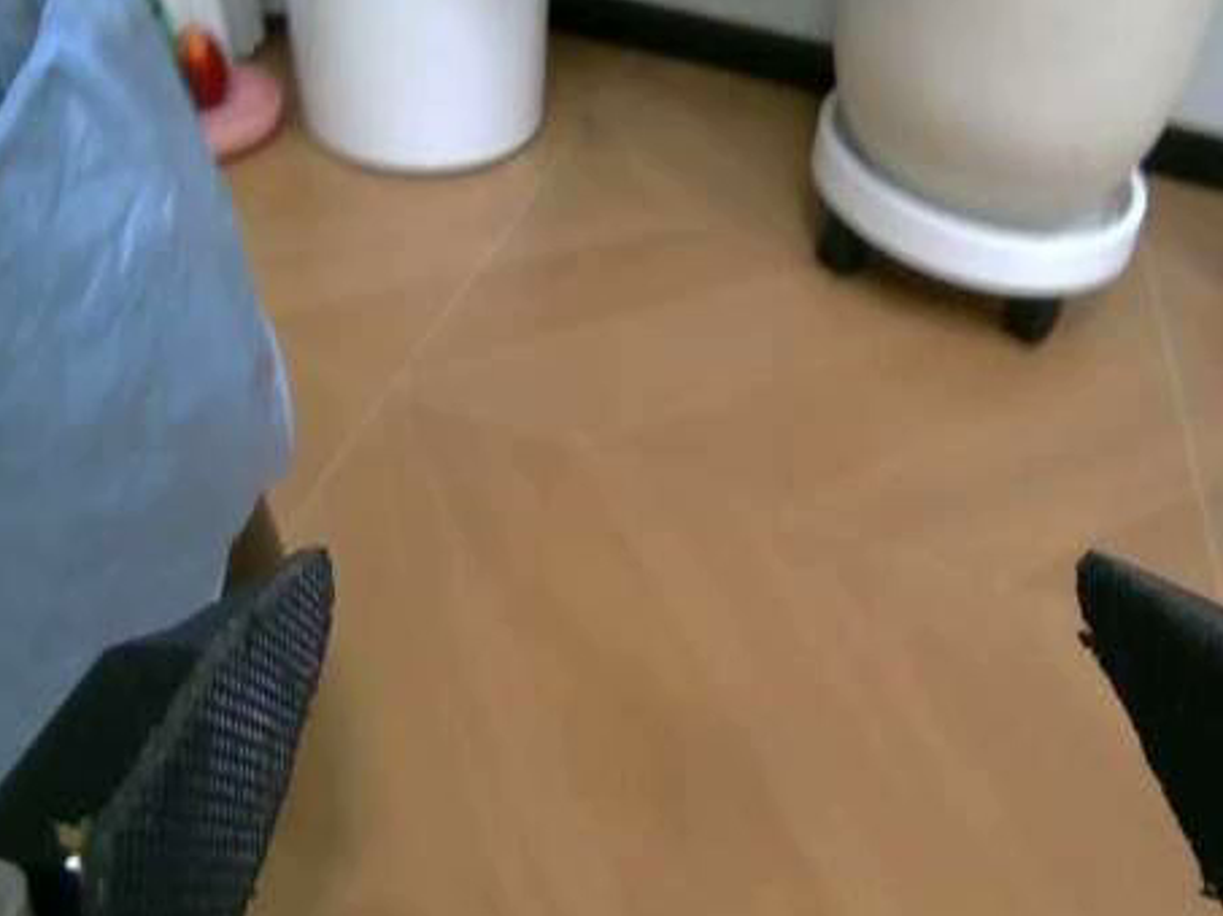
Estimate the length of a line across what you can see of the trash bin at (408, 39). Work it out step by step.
Real size ≈ 32.8 cm
Endpoints: (292, 39), (544, 39)
Size in pixels = 544 − 292 = 252 px
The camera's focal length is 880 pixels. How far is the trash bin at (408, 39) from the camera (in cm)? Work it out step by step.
Distance from the camera = focal length × real size ÷ size in pixels = 880 × 32.8 ÷ 252 = 114.5 cm
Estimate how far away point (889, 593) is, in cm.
76.9
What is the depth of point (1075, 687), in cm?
72.1
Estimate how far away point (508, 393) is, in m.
0.901
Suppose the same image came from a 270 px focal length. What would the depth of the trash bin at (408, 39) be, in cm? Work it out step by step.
Distance from the camera = focal length × real size ÷ size in pixels = 270 × 32.8 ÷ 252 = 35.1 cm
